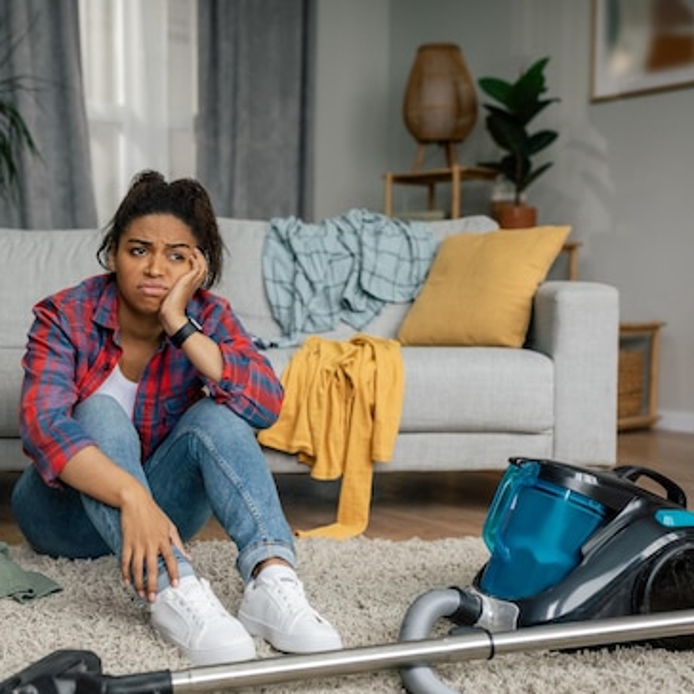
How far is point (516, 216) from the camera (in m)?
4.508
